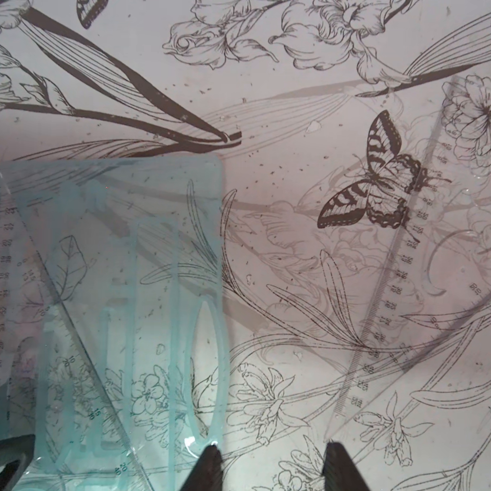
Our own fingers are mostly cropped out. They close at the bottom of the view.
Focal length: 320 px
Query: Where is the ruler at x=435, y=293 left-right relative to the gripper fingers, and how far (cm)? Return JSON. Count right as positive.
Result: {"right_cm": 10.2}
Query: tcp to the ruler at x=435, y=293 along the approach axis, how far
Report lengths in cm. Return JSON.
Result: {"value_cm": 11.9}
